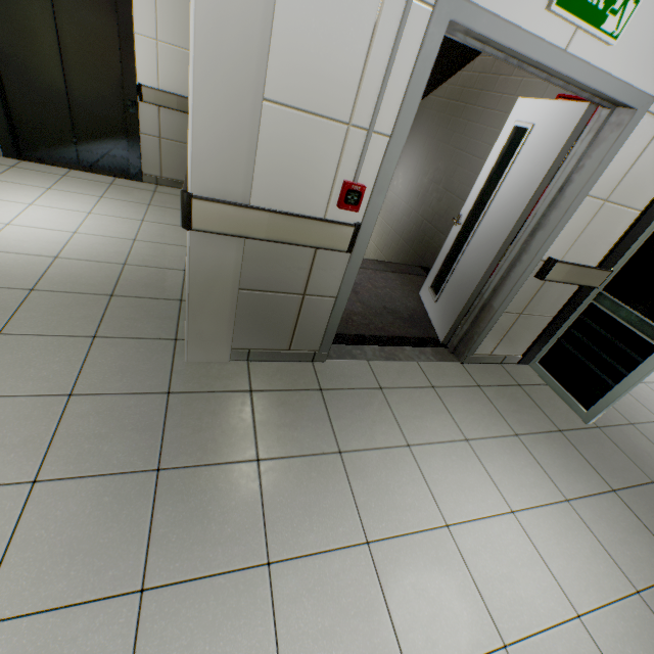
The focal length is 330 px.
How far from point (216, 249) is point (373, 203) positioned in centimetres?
93

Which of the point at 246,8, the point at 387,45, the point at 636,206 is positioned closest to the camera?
the point at 246,8

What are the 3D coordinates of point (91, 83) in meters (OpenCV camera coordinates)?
(-2.80, -2.90, 3.89)

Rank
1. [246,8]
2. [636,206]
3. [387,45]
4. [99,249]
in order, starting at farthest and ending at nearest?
[99,249] > [636,206] > [387,45] > [246,8]

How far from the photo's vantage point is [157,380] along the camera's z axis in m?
2.07

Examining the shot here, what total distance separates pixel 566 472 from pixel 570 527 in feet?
1.52

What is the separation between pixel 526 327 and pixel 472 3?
2.49 m

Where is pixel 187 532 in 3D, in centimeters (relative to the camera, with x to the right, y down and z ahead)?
(-63, 93, 148)

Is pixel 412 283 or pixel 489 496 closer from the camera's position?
pixel 489 496

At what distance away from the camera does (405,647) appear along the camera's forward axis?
1.37 meters

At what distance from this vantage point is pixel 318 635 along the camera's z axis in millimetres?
1325

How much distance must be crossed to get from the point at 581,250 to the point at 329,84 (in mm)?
2343

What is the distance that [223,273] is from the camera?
191 centimetres

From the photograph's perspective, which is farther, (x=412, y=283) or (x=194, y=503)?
(x=412, y=283)

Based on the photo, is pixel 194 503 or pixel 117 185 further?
pixel 117 185

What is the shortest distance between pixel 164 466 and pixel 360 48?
2178 mm

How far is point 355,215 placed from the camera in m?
1.91

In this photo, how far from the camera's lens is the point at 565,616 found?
1623 mm

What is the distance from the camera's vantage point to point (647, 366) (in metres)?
2.52

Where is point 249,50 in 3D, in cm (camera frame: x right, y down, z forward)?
(-31, -111, 132)

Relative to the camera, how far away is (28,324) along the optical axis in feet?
7.05

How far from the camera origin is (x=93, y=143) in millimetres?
4254

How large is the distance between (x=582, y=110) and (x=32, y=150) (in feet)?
19.1
